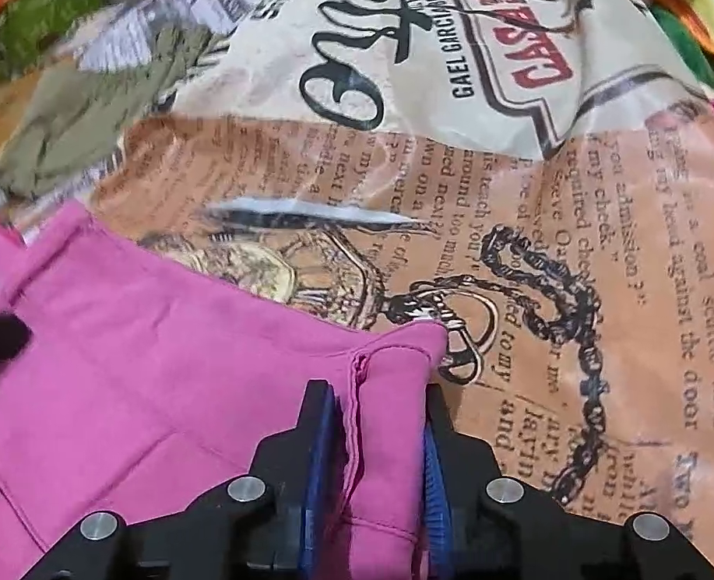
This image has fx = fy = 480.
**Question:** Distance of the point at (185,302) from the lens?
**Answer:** 155 millimetres

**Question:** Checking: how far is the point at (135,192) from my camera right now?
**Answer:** 290 millimetres

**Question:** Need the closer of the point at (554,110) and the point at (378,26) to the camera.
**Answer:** The point at (554,110)

